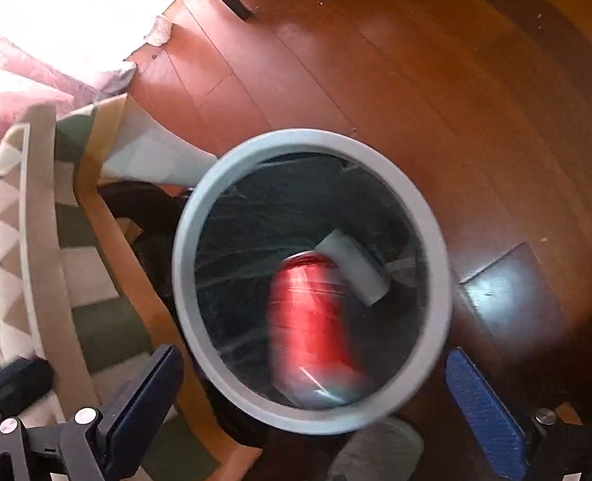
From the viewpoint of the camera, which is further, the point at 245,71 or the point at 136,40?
the point at 136,40

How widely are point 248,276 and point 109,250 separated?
0.609ft

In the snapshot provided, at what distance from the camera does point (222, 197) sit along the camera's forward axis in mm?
294

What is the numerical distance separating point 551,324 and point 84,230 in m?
0.670

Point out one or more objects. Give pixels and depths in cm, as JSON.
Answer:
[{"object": "bin", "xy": [185, 268], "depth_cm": 30.0}]

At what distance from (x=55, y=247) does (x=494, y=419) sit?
1.257ft

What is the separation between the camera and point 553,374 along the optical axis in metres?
0.342

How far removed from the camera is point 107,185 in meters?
0.440

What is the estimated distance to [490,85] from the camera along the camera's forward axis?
1.290 feet

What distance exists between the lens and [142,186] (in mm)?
501

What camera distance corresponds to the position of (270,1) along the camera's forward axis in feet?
1.912

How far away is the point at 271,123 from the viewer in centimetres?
57.2

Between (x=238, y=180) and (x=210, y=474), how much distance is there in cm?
30.8

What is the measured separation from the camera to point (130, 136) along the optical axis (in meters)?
0.441

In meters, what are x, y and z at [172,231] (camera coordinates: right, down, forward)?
(-0.232, -0.018, 0.570)

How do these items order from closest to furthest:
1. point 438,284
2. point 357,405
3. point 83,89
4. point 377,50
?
point 438,284
point 357,405
point 377,50
point 83,89

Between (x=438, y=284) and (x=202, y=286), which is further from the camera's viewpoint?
(x=202, y=286)

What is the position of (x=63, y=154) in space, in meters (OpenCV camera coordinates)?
(-0.325, -0.123, 0.346)
